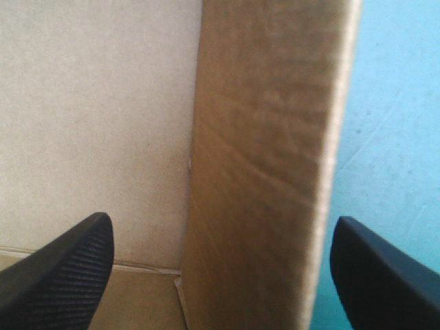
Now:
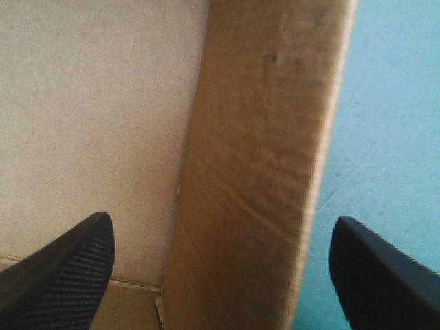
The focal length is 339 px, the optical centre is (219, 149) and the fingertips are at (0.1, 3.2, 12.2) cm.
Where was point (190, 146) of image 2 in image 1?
[195, 112]
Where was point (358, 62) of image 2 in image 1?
out of view
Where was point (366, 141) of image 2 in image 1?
[389, 89]
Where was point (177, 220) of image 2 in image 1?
[190, 194]
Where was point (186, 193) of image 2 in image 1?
[196, 164]
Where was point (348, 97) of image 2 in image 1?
[365, 37]
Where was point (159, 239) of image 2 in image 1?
[170, 218]
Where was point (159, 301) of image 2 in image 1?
[179, 282]
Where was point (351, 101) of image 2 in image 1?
[370, 42]
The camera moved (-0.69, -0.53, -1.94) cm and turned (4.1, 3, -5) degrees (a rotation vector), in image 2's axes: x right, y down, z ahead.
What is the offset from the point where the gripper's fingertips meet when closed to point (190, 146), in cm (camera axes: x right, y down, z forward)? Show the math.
In image 1: (195, 112)
Lens distortion: small
Without the rotation = (195, 112) rotated by (-4.1, -3, 5) degrees = (180, 134)
Shift in y = 134 - 146 = -12 px
Pixels from centre = 134 - 149 = -15 px
Depth = (focal length * move down - pixels from centre * move ahead) / shift = (339 * (-0.53) - (-15) * (-1.94)) / (-12) = (-179.67 - 29.1) / (-12) = -208.77 / (-12) = 17.4 cm
Right of the camera = (x - centre x) * depth / focal length = (190 - 219) * 17.4 / 339 = -1.5 cm
Down from the camera = (y - centre y) * depth / focal length = (146 - 149) * 17.4 / 339 = -0.2 cm
Offset = (right, down, depth) - fingertips = (-1.5, -0.2, 17.4) - (0.1, 3.2, 12.2) = (-1.6, -3.4, 5.2) cm
If I closed now, would that point be between the fingertips? no
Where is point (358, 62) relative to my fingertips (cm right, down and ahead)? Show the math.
In image 1: out of view, so can't triangulate
Estimated depth: about 17.5 cm
Right of the camera = (x - centre x) * depth / focal length = (358 - 219) * 17.5 / 339 = 7.2 cm
Down from the camera = (y - centre y) * depth / focal length = (62 - 149) * 17.5 / 339 = -4.5 cm
Offset = (right, down, depth) - fingertips = (7.2, -4.5, 17.5) - (0.1, 3.2, 12.2) = (7.1, -7.7, 5.3) cm
If I closed now, would that point be between the fingertips? no
